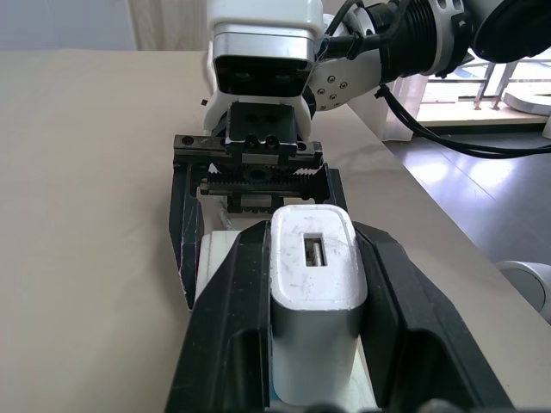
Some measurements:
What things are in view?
In view are a white charger, black gripper jaws, a white and black robot arm, black cables, a beige table, a grey tiled floor and a window.
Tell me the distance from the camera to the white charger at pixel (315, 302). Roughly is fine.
7 centimetres
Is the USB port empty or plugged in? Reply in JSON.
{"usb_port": "empty"}
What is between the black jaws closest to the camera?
A white charger with a USB port is between the black jaws.
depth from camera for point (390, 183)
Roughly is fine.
26 centimetres
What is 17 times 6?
17 times 6 is 102.
